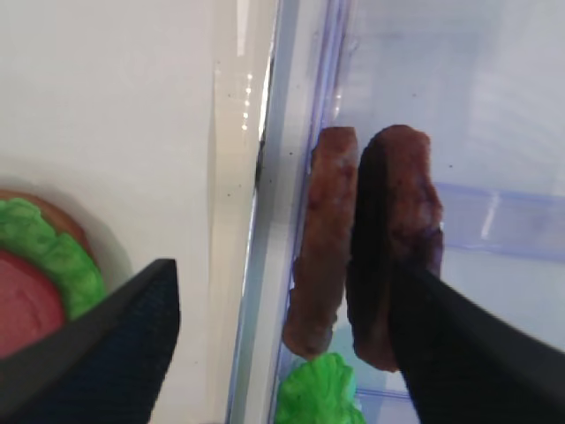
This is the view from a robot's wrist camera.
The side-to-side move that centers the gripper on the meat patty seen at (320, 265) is 11 mm to the right.
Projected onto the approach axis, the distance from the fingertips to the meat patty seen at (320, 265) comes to 7 mm.
